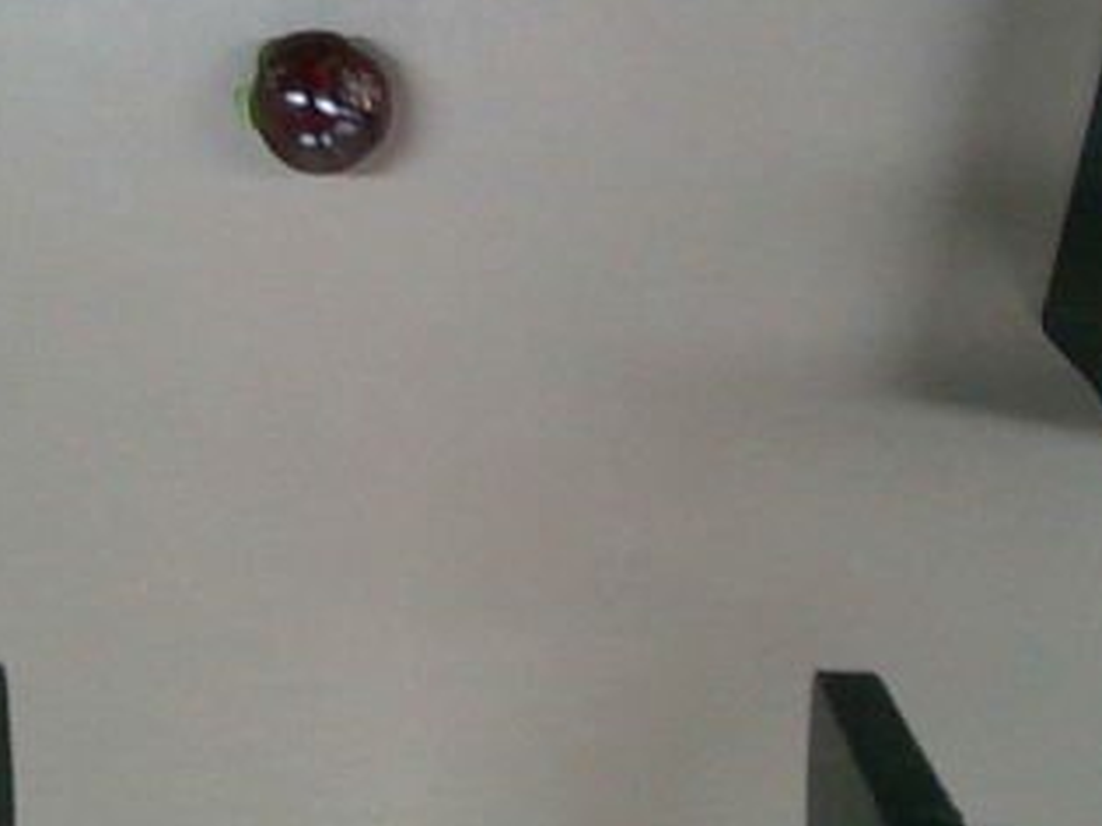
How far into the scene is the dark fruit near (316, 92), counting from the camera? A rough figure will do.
55cm.
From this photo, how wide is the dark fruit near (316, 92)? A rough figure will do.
6cm.
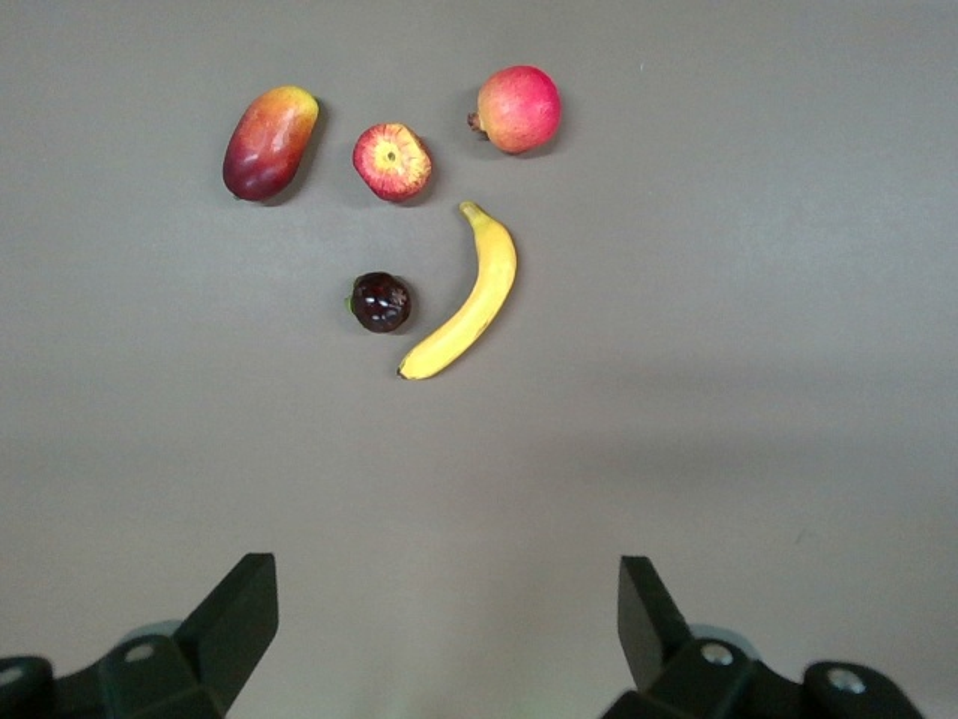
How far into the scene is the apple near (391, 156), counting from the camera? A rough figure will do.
54cm.
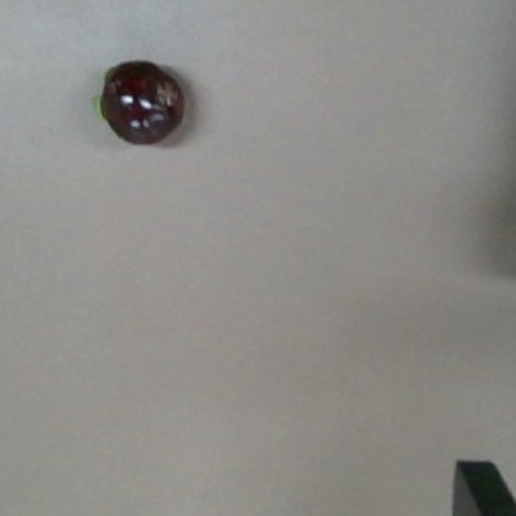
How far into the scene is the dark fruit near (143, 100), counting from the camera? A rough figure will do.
55cm.
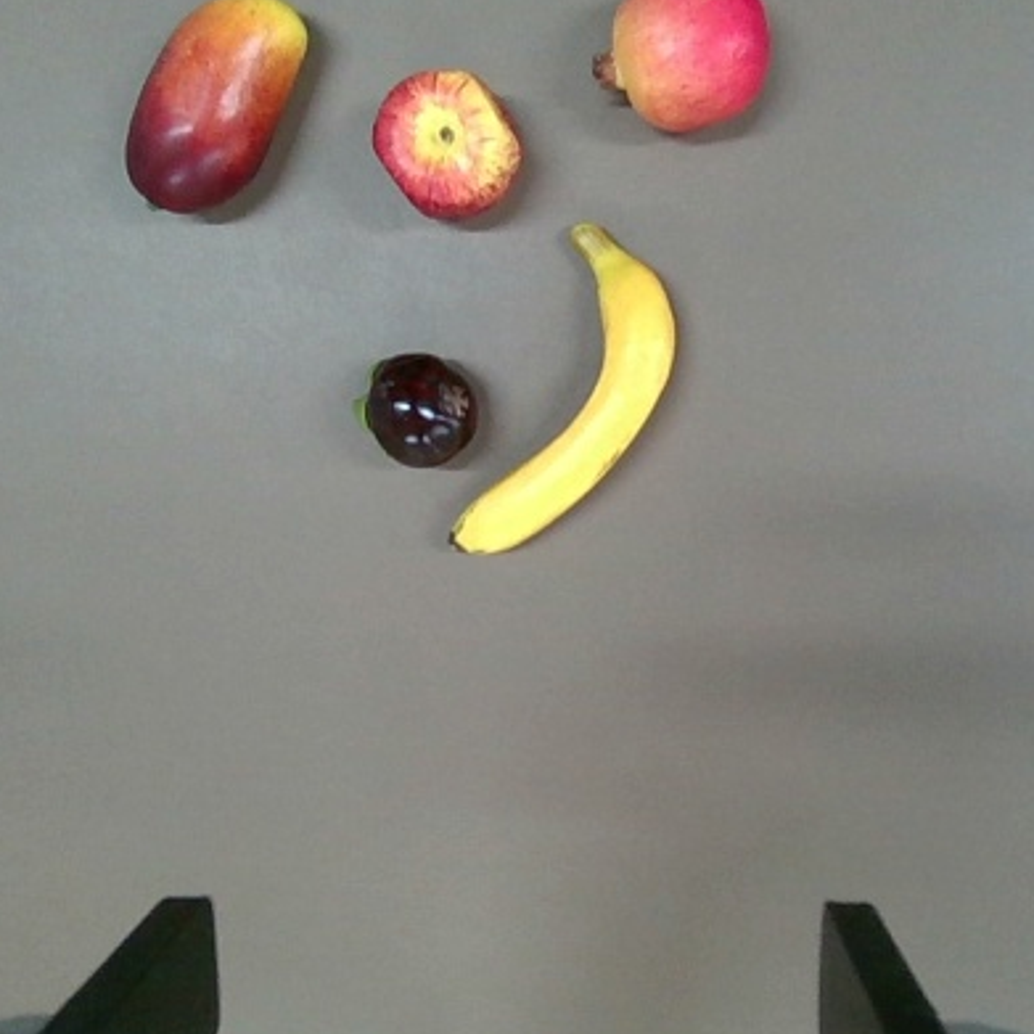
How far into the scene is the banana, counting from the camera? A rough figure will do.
56cm.
